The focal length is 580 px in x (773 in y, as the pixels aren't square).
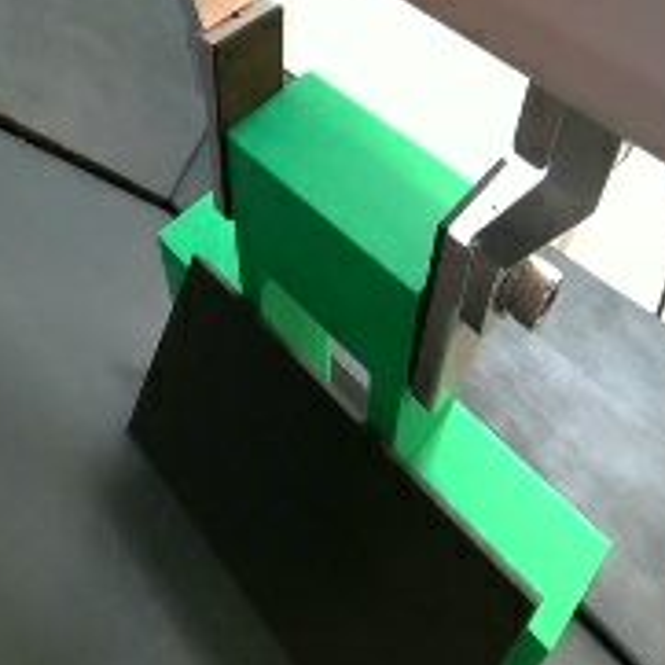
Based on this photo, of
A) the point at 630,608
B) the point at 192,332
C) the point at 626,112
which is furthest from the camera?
the point at 630,608

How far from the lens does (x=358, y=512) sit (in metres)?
0.140

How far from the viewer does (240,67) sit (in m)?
0.145

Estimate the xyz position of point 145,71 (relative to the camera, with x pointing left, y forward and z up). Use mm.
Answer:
(163, 501, 170)

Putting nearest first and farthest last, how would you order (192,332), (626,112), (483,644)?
(626,112), (483,644), (192,332)

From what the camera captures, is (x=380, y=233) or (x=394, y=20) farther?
(x=394, y=20)

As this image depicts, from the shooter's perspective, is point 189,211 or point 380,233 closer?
point 380,233

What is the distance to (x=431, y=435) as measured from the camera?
177 millimetres

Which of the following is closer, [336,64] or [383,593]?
[383,593]

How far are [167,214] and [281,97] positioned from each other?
1.226 ft

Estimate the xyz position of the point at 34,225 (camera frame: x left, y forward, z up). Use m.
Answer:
(0.146, 0.276, 0.039)

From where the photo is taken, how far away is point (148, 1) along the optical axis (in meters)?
0.516

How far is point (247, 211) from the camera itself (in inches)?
5.93

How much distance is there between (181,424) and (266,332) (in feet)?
0.119

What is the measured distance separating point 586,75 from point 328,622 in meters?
0.110

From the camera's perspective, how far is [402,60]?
664 mm

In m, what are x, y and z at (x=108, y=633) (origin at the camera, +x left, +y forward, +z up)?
(0.047, 0.114, -0.047)

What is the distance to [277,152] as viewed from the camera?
5.68 inches

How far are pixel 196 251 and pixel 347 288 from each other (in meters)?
0.094

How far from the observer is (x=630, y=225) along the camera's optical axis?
609 mm

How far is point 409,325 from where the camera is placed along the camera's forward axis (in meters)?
0.126

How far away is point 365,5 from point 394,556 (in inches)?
25.66
